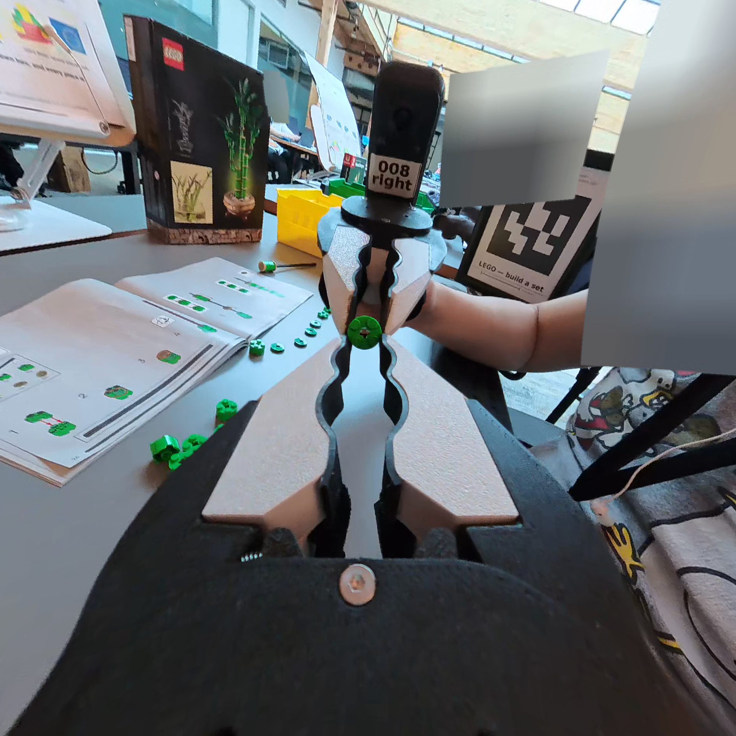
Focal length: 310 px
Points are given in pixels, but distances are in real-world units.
The segment joining the spot at x=218, y=137 and the spot at x=319, y=360 has a length of 55.7 centimeters.
A straight line from the spot at x=671, y=444 to the spot at x=404, y=259 would be 24.5 centimeters long.
From where the picture was taken, the spot at x=177, y=232 is about 50.4 centimeters away.
From the spot at x=482, y=44 to the spot at x=203, y=178 it is 666.8 centimeters.
The camera depth at the spot at x=671, y=444 is 23.6 centimeters.
